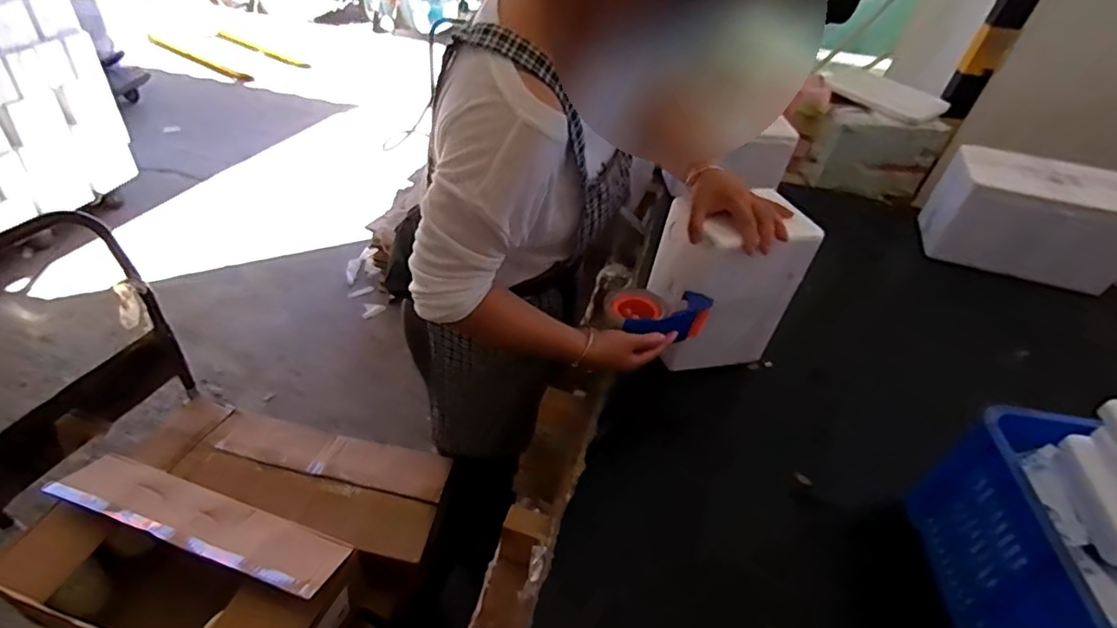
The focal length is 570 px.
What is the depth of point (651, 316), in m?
0.820
